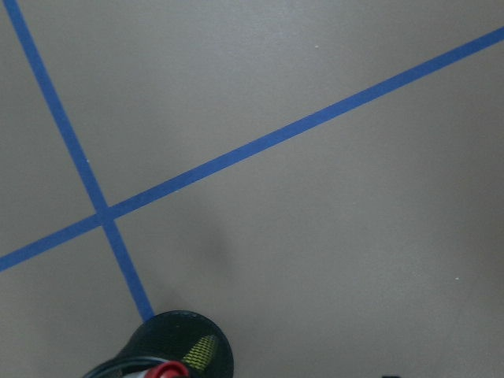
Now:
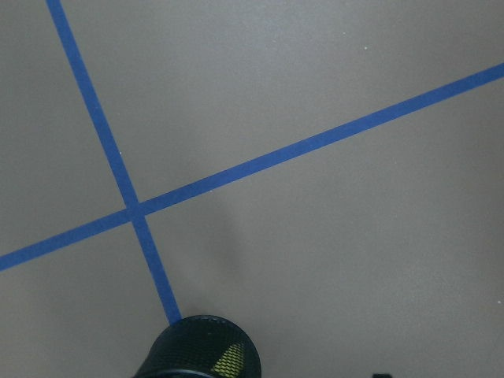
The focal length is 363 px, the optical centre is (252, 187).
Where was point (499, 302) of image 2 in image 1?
[457, 278]
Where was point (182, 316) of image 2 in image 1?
[155, 313]
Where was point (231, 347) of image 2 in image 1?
[201, 338]
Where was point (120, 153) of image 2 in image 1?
[87, 160]
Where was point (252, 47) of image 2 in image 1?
[208, 54]
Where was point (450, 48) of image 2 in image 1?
[393, 44]
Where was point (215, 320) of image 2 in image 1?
[187, 314]
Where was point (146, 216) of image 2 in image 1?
[115, 220]
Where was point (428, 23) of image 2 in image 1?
[371, 22]
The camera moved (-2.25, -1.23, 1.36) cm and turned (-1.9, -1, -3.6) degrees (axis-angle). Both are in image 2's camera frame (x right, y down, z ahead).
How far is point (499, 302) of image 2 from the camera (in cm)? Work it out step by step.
In image 1: (457, 278)
Lens distortion: small
Corrected for the turn = (457, 278) rotated by (1.9, 1, 3.6) degrees = (458, 279)
Parallax in x = 458 − 499 = -41 px
Pixels from centre = 458 − 252 = 206 px
Depth = (focal length × move right − pixels from centre × move ahead) ÷ parallax = (363 × (-2.25) − 206 × 1.36) ÷ (-41) = (-816.75 − 280.16) ÷ (-41) = -1096.91 ÷ (-41) = 26.8 cm
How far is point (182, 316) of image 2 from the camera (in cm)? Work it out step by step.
In image 1: (155, 313)
Lens distortion: small
Corrected for the turn = (155, 313) rotated by (1.9, 1, 3.6) degrees = (156, 293)
Parallax in x = 156 − 182 = -26 px
Pixels from centre = 156 − 252 = -96 px
Depth = (focal length × move right − pixels from centre × move ahead) ÷ parallax = (363 × (-2.25) − (-96) × 1.36) ÷ (-26) = (-816.75 − (-130.56)) ÷ (-26) = -686.19 ÷ (-26) = 26.4 cm
